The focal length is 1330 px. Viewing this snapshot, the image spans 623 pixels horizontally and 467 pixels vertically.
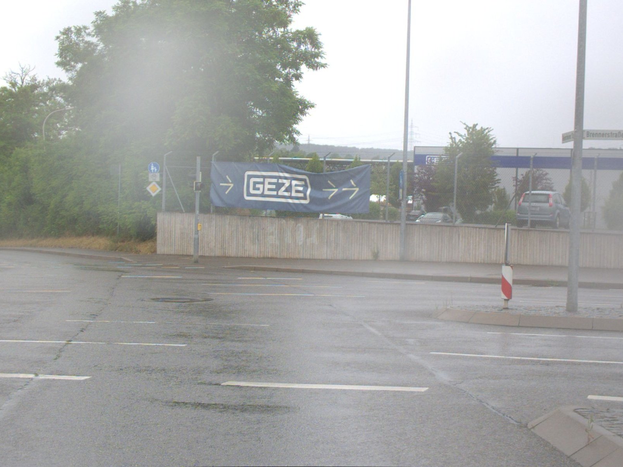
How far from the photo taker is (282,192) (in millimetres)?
43460

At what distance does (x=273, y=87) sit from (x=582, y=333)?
30660 millimetres

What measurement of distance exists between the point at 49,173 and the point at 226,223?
111ft

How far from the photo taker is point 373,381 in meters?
12.0

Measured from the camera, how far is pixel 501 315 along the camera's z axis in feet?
62.4

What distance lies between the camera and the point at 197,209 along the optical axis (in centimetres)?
4829

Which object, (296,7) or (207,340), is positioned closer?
(207,340)

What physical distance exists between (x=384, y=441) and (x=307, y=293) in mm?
17431

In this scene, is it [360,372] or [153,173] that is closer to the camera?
[360,372]

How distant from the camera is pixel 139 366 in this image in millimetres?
13314

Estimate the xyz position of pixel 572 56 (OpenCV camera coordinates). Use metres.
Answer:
(3.85, -2.60, 19.74)

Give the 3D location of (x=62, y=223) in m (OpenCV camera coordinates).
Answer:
(-13.52, -0.51, 72.09)

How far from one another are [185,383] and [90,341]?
174 inches

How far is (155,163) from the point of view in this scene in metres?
53.1

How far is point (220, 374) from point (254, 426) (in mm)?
3379

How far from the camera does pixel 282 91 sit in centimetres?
4772

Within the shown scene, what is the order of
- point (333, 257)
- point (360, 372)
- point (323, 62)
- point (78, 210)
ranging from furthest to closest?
1. point (78, 210)
2. point (323, 62)
3. point (333, 257)
4. point (360, 372)

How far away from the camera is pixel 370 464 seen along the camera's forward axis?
27.2 ft

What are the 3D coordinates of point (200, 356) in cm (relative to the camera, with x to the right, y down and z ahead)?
(-118, 131, 1424)

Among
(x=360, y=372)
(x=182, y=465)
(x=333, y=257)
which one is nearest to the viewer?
(x=182, y=465)

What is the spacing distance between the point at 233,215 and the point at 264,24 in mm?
8045

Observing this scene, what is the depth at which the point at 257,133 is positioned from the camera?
48.6 metres

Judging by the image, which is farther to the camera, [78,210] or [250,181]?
[78,210]
